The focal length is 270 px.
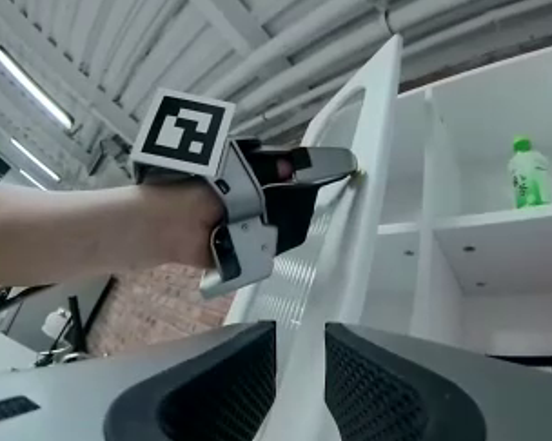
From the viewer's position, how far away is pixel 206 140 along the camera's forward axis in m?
0.193

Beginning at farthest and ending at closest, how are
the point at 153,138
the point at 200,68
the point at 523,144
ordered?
the point at 200,68 → the point at 523,144 → the point at 153,138

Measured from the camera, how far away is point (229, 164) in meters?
0.197

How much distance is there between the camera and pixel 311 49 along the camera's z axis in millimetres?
1340

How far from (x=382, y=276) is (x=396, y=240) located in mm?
143

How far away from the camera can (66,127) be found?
8.137 feet

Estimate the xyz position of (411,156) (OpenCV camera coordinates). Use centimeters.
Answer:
(31.6, -14.5, 58.0)

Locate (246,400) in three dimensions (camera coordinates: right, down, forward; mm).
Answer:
(-12, 66, 94)

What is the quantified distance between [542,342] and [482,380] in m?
0.441

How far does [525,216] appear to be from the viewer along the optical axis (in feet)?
0.726

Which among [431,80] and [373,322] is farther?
[431,80]

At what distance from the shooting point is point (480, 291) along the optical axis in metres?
0.386

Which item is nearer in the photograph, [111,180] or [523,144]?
[523,144]

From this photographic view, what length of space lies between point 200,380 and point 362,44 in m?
1.218

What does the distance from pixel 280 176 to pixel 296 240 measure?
77mm

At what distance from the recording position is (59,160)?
406.0 cm

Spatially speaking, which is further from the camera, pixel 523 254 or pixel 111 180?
pixel 111 180

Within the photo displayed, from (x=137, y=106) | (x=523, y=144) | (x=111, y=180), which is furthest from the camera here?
(x=111, y=180)

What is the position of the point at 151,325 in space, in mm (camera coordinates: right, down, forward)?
(-620, 530, 1305)

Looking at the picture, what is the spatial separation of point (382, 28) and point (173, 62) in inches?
64.89

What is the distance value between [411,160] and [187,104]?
1.826ft

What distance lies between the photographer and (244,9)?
4.237 feet

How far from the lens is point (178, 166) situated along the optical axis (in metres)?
0.188
